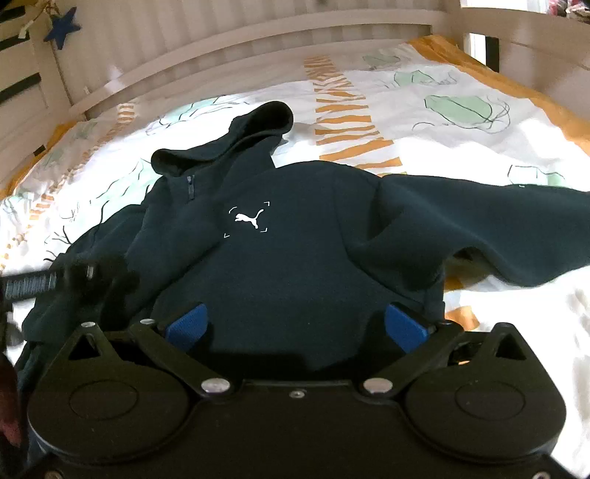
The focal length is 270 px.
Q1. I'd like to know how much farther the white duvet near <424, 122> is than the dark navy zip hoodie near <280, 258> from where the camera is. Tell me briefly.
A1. Close to 15.2 cm.

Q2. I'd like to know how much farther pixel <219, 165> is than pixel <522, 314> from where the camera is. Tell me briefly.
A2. Close to 19.9 cm.

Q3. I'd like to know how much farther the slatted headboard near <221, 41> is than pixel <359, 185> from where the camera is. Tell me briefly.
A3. Close to 55.5 cm.

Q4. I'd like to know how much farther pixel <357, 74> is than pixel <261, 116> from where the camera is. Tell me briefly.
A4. Close to 26.6 cm.

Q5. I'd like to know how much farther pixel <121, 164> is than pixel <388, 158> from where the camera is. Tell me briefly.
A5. Close to 24.2 cm.

